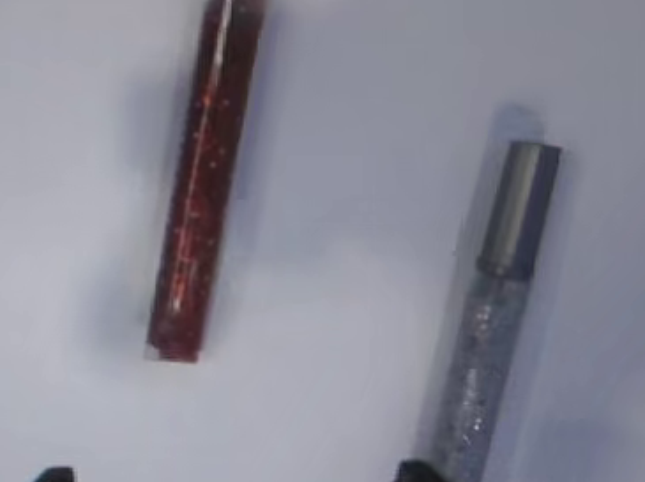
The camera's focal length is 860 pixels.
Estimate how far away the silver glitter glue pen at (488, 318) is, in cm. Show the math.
True span: about 1.4 cm
Opposite edges: (463, 312), (520, 326)
Span in the image = sqrt((520 - 463)^2 + (326 - 312)^2) = 59 px
Distance from the camera = focal length * true span / span in the image = 860 * 1.4 / 59 = 20.4 cm
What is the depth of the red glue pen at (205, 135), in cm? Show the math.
True span: about 1.3 cm
Opposite edges: (185, 132), (239, 142)
Span in the image = sqrt((239 - 185)^2 + (142 - 132)^2) = 55 px
Distance from the camera = focal length * true span / span in the image = 860 * 1.3 / 55 = 20.3 cm
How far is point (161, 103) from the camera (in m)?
0.22
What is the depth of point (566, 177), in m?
0.22
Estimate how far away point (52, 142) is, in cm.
22.1
